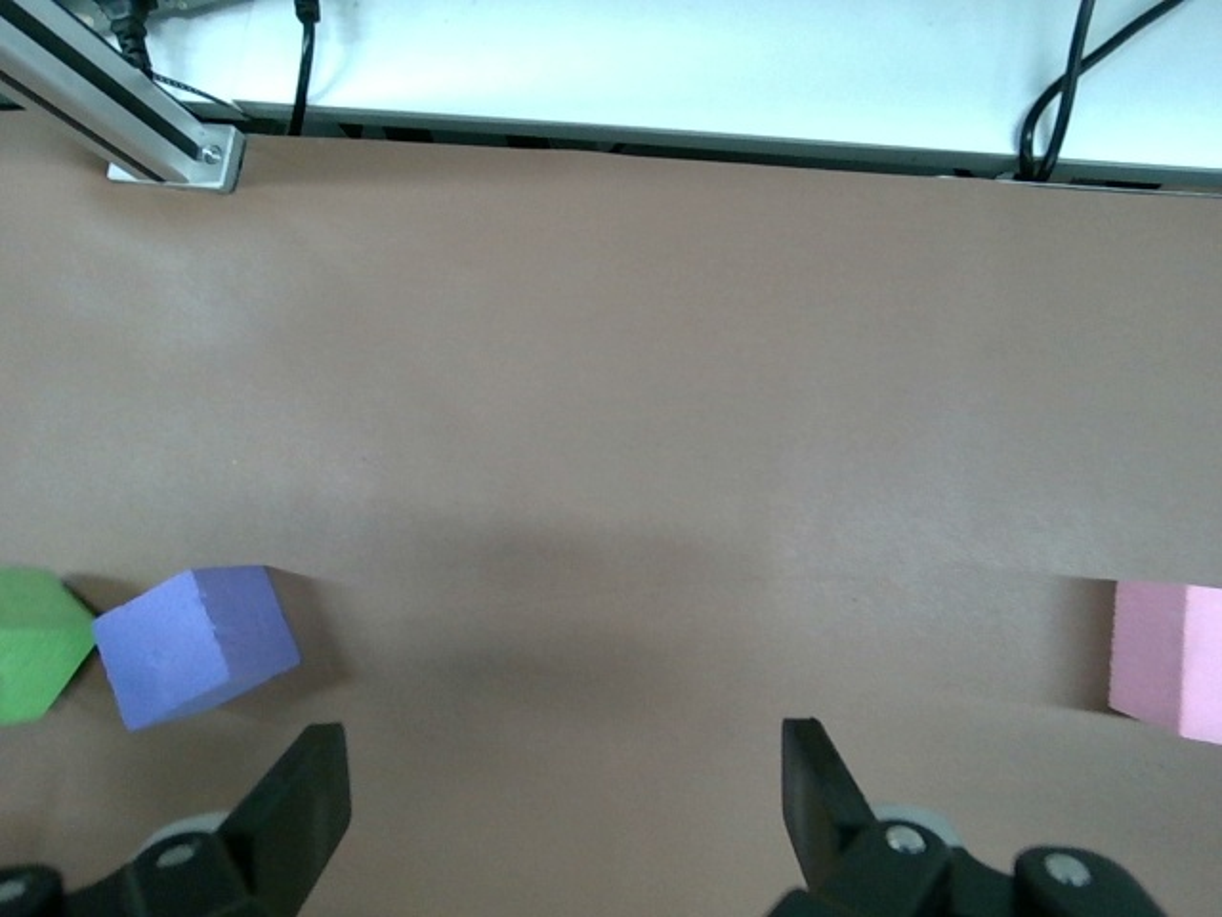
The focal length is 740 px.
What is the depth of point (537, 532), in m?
0.39
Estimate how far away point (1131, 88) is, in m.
0.38
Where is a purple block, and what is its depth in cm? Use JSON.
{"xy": [205, 635], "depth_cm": 34.9}
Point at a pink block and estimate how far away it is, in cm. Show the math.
Location: (1169, 621)
Opposite edges: (1165, 583), (1165, 726)
Apparent size = 726 - 583 = 143 px
Real size ≈ 5.9 cm
Distance from the camera = focal length × real size / apparent size = 740 × 5.9 / 143 = 30.5 cm
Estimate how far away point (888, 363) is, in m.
0.38
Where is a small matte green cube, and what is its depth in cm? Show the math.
Location: (44, 621)
Opposite edges: (47, 572), (47, 711)
Apparent size = 711 - 572 = 139 px
Real size ≈ 7.7 cm
Distance from the camera = focal length × real size / apparent size = 740 × 7.7 / 139 = 41.0 cm
